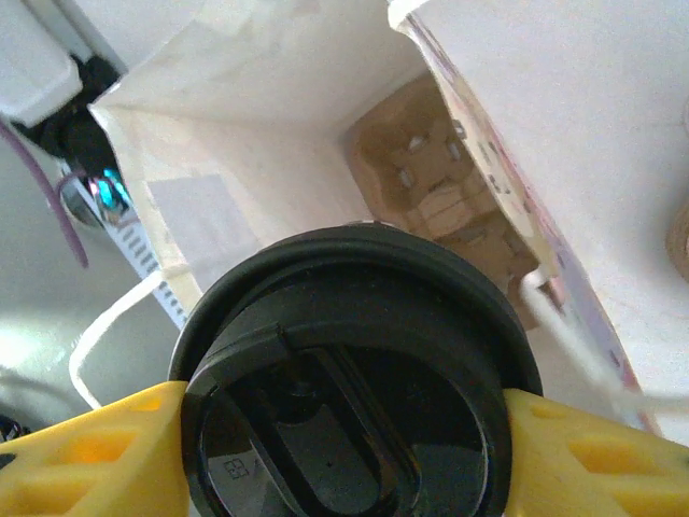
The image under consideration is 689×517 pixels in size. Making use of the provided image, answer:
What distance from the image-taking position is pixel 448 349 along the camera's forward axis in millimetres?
74

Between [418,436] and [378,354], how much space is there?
1.9 centimetres

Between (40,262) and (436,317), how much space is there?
1.760ft

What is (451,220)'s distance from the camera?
383 mm

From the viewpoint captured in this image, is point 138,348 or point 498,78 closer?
point 498,78

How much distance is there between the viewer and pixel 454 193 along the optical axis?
1.246 feet

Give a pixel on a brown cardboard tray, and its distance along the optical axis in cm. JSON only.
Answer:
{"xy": [432, 184], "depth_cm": 38.4}

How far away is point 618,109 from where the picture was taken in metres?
0.35

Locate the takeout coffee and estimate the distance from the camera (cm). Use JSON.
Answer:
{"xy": [354, 357], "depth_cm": 7.8}

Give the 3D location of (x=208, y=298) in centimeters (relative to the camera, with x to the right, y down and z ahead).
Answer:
(-2.9, 0.9, 9.3)

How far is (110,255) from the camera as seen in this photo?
46.1cm

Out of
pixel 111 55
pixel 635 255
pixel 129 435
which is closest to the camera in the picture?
pixel 129 435

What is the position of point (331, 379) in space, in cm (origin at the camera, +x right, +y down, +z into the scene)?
(-0.2, 2.2, 7.8)

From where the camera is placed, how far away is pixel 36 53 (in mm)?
267

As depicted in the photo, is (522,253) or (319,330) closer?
(319,330)

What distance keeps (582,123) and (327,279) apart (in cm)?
36.5

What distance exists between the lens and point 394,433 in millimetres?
81

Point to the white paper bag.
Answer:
(257, 117)

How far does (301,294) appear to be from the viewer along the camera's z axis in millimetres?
82

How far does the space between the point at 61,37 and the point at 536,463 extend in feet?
1.87
